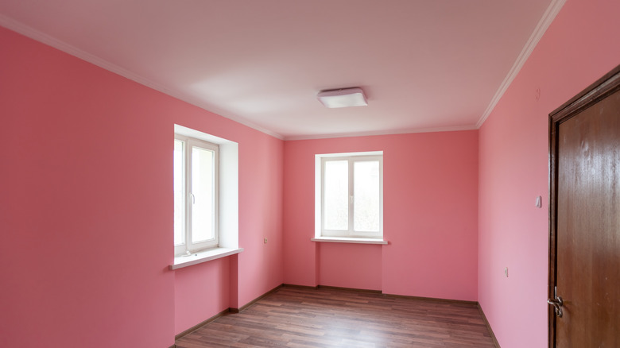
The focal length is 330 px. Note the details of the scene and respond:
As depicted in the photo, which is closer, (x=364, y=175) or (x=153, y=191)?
(x=153, y=191)

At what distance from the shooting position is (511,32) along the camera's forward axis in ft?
6.84

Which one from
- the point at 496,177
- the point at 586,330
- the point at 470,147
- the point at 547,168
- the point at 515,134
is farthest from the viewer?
the point at 470,147

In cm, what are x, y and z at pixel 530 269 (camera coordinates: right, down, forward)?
(152, 66, 229)

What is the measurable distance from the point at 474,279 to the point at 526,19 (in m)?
3.82

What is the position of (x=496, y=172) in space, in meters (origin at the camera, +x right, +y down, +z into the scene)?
(1.97, -0.02, 3.52)

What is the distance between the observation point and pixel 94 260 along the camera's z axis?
2.48 m

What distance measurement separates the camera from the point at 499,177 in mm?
3357

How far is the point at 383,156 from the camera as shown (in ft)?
17.2

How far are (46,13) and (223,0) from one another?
3.46 feet

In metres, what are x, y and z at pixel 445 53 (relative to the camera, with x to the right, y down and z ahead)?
(0.98, -0.87, 2.40)

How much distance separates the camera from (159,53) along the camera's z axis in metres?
2.42

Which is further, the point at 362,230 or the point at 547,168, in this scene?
the point at 362,230

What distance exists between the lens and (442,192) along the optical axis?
4.91 metres

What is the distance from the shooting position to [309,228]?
18.4ft

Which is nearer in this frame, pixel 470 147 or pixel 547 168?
pixel 547 168

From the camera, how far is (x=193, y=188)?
4047mm

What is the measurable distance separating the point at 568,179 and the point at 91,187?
9.94ft

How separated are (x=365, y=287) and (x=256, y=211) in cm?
214

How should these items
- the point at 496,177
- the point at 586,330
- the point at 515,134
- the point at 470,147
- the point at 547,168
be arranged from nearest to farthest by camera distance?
1. the point at 586,330
2. the point at 547,168
3. the point at 515,134
4. the point at 496,177
5. the point at 470,147

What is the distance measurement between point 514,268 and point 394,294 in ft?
8.46

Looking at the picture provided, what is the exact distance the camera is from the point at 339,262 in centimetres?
552

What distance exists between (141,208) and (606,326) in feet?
10.2
